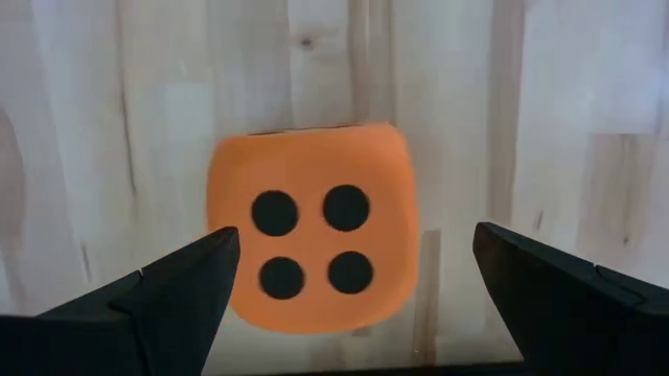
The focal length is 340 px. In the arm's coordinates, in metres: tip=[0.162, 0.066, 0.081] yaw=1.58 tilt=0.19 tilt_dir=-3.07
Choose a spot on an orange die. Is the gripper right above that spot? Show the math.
Orange die: pixel (312, 226)
Going straight down, the gripper lands at: (362, 230)
Error right in the image ≈ -0.018 m
Error up in the image ≈ 0.002 m
Image right, in the arm's axes = (cos(yaw), sin(yaw)) = (cos(1.58), sin(1.58)) = (-0.009, 1.000)
Image up, in the arm's axes = (-sin(yaw), cos(yaw)) = (-1.000, -0.009)
Move = error right × image right + error up × image up = -0.018 × (-0.009, 1.000) + 0.002 × (-1.000, -0.009) = (-0.002, -0.018) m
Target = tip + move = (0.162, 0.066) + (-0.002, -0.018) = (0.160, 0.048) m
Length of the move = √((-0.002)² + (-0.018)²) = 0.018 m
Lined up (within 0.02 m)? 0.018 < 0.02, so yes
